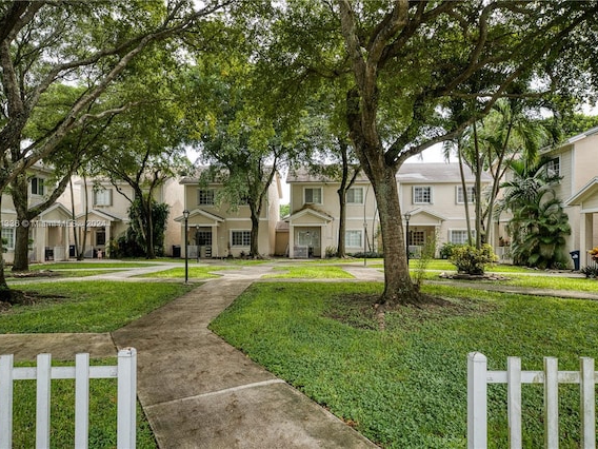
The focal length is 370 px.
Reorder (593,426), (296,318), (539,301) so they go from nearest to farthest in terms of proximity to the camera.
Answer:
1. (593,426)
2. (296,318)
3. (539,301)

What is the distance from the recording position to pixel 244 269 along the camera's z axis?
721 inches

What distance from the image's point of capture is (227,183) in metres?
23.6

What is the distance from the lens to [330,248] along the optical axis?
2787 cm

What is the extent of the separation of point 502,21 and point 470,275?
8.23 metres

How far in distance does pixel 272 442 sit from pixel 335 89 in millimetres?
10418

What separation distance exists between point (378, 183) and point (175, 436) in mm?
6321

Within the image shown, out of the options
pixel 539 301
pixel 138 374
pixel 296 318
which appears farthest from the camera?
pixel 539 301

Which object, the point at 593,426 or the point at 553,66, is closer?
the point at 593,426

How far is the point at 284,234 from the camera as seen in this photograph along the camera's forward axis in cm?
3336

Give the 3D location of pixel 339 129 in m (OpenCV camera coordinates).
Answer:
(1.26, -2.95, 11.42)

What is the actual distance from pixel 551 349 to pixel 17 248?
19.7 m

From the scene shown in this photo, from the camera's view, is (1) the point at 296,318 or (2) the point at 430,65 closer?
(1) the point at 296,318

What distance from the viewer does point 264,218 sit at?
96.3ft

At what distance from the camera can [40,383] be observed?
219 centimetres

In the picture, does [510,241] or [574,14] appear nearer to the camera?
[574,14]

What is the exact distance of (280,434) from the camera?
311 centimetres

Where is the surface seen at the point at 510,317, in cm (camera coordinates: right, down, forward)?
(404, 178, 696)

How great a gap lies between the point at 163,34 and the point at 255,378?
9419mm

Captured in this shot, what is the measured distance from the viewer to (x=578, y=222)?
16960 millimetres

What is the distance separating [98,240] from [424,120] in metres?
30.4

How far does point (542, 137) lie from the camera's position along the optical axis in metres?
14.4

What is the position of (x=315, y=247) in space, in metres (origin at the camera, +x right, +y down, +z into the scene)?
(1.30, 1.78, 29.09)
